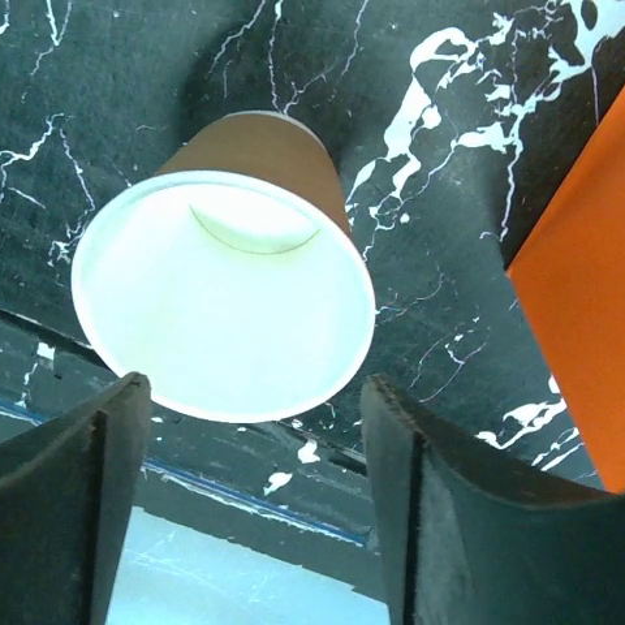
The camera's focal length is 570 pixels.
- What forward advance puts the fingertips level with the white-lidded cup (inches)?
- 2.6 inches.
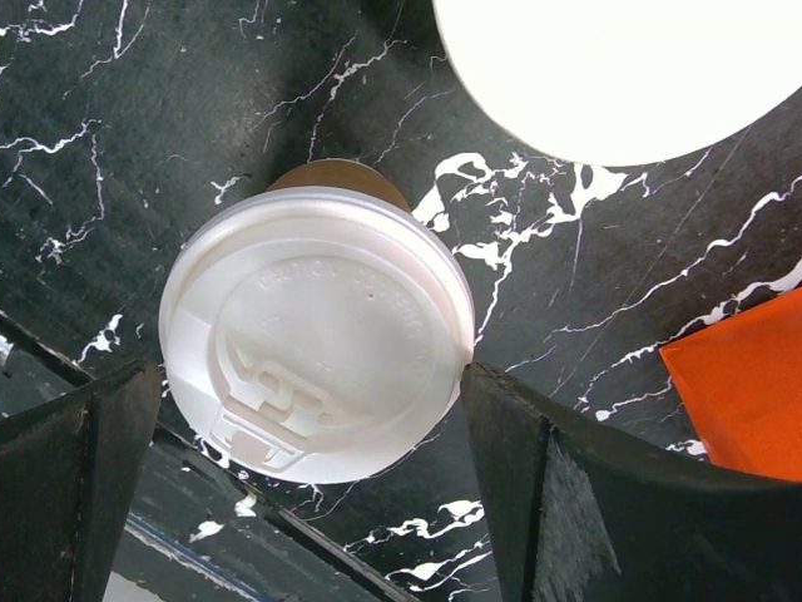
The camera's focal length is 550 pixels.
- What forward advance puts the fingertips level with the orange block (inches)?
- 1.3 inches.
